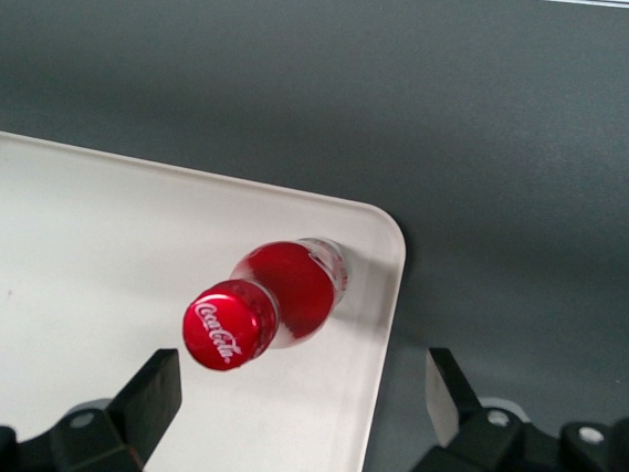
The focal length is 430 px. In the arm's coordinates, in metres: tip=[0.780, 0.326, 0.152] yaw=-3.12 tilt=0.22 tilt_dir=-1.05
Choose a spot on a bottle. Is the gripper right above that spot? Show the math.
Bottle: pixel (266, 303)
Going straight down, the gripper lands at: (315, 331)
Offset right in the picture ≈ -0.010 m
Offset up in the picture ≈ 0.020 m
Picture right, in the arm's axes = (cos(yaw), sin(yaw)) = (cos(-3.12), sin(-3.12)) = (-1.000, -0.022)
Picture up, in the arm's axes = (-sin(yaw), cos(yaw)) = (0.022, -1.000)
Move = offset right * picture right + offset up * picture up = -0.010 * (-1.000, -0.022) + 0.020 * (0.022, -1.000) = (0.010, -0.020) m
New position = tip + move = (0.780, 0.326) + (0.010, -0.020) = (0.790, 0.306) m
Length of the move = sqrt(0.010^2 + (-0.020)^2) = 0.022 m
Lined up (within 0.02 m)? 0.022 >= 0.02, so no
